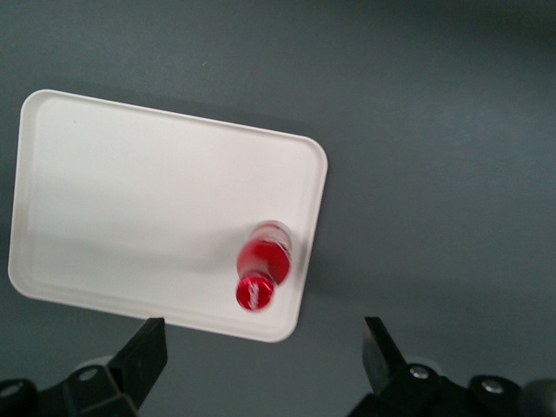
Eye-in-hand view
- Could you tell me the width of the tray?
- Probably around 0.270 m.
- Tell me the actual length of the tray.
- Somewhere around 0.387 m.
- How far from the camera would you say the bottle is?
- Somewhere near 0.284 m.
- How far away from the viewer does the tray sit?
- Roughly 0.426 m.
